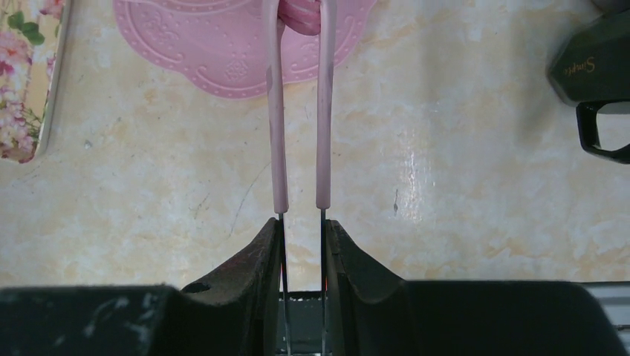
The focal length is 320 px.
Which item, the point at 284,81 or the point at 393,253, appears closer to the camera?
the point at 284,81

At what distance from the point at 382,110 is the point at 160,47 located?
21.4 centimetres

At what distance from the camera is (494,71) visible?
0.29 meters

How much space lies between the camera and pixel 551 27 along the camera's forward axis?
283 millimetres

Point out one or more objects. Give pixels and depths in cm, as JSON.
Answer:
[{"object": "cake stand", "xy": [223, 52], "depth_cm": 29.8}]

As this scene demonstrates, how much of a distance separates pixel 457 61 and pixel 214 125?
236 millimetres

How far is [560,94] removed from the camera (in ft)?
0.95

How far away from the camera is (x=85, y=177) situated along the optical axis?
1.083 ft

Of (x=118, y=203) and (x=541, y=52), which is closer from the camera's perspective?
(x=541, y=52)

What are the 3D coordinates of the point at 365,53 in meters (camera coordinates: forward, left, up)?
(0.295, -0.046, 0.117)

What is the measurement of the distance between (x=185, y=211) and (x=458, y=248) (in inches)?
10.96

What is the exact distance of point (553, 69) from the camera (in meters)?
0.27

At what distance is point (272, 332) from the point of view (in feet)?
0.35

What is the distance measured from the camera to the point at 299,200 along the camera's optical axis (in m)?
0.32

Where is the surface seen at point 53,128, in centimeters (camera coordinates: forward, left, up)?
(32.4, 26.8, 5.3)

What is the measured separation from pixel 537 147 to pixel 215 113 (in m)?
0.31

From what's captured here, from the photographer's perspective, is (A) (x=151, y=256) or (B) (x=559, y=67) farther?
(A) (x=151, y=256)

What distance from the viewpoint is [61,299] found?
3.2cm
